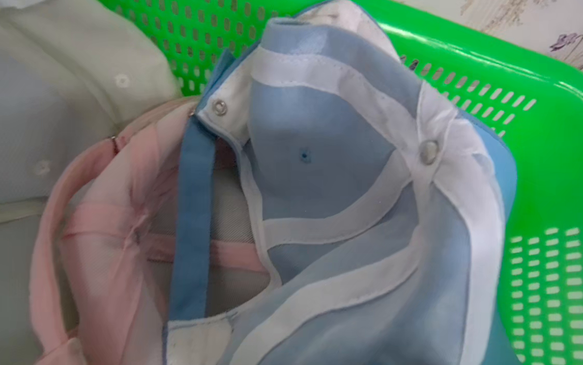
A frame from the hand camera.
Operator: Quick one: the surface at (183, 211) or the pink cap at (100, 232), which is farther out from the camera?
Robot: Out of the pink cap at (100, 232) and the surface at (183, 211), the one further from the camera is the surface at (183, 211).
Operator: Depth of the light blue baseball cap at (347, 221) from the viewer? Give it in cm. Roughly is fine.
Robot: The camera sees the light blue baseball cap at (347, 221) at a depth of 15 cm.
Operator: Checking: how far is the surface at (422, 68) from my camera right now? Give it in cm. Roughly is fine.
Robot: Seen from the camera, the surface at (422, 68) lies at a depth of 20 cm.
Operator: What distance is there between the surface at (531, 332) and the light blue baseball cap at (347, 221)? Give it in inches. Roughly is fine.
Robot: The surface at (531, 332) and the light blue baseball cap at (347, 221) sit about 6 in from each other.
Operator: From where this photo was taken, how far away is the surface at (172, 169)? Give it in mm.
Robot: The surface at (172, 169) lies at roughly 188 mm from the camera.
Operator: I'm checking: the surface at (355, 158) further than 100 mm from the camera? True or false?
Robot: True.
